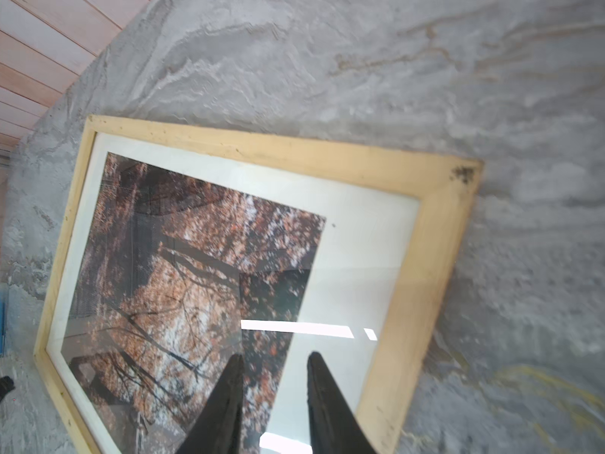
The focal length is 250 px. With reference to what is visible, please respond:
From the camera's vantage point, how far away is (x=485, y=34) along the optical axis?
0.142 meters

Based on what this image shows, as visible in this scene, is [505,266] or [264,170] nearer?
[505,266]

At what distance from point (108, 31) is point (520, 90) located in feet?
1.582

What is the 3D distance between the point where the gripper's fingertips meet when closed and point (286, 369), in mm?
77

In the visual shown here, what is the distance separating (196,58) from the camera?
0.802 ft

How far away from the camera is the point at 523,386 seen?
0.124m

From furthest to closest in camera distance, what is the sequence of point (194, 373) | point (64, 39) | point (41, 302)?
point (41, 302) → point (64, 39) → point (194, 373)

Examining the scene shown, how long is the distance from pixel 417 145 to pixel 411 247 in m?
0.057

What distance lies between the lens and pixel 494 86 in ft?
0.454

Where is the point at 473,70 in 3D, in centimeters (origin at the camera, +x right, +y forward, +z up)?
(8.8, 14.3, 7.7)

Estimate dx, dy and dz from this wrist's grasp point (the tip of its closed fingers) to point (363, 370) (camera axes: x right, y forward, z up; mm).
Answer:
(44, 48, -23)

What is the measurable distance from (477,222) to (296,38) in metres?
0.171

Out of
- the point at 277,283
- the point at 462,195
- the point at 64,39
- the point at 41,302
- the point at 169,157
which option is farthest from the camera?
the point at 41,302

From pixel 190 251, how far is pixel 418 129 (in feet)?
0.622

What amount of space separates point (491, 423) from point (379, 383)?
49mm

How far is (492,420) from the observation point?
0.127 metres

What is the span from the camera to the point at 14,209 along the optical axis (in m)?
0.491

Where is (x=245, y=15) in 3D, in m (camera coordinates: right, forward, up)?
(-0.052, 0.219, 0.177)

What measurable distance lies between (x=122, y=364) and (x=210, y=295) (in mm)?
142

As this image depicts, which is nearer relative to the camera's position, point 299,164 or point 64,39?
point 299,164

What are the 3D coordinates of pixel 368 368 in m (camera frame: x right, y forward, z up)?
(0.034, 0.140, -0.070)

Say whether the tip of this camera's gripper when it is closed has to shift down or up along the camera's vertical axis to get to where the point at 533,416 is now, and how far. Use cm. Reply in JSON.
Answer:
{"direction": "down", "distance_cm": 2.7}

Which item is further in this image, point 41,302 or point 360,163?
point 41,302

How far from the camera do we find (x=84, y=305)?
0.287m

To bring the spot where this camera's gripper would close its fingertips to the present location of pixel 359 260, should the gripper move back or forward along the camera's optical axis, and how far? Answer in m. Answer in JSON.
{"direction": "forward", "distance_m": 0.057}

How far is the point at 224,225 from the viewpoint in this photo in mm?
197

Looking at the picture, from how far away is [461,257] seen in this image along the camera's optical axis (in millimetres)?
138
